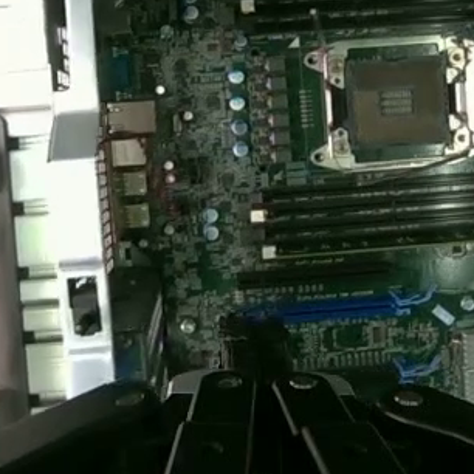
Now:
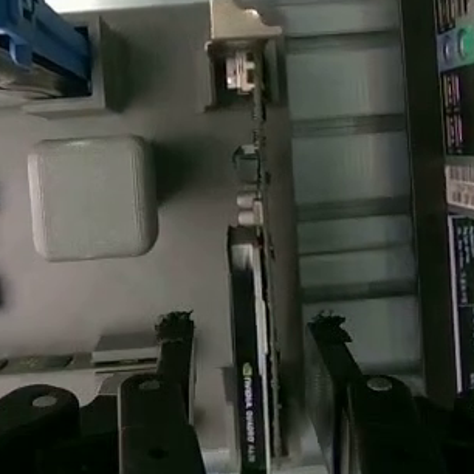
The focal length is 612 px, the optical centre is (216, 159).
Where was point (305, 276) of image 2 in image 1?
[26, 323]
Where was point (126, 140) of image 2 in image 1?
out of view
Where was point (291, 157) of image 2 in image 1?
[13, 231]
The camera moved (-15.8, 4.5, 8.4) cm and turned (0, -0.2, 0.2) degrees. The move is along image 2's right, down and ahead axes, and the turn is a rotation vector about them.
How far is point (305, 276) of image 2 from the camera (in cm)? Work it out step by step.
Same point in image 1: (26, 323)
Lens distortion: small
Without the rotation = (26, 323) rotated by (0, 0.2, -0.2) degrees = (29, 323)
Parallax in x = 29 - 305 = -276 px
Pixels from centre = 29 - 216 = -187 px
Depth = (focal length * move right - pixels from centre * move ahead) / parallax = (612 * (-15.8) - (-187) * 8.4) / (-276) = (-9669.6 - (-1570.8)) / (-276) = -8098.8 / (-276) = 29.3 cm
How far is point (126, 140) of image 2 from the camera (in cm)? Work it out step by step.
Same point in image 1: out of view, so can't triangulate
Depth by eye ≈ 14.4 cm
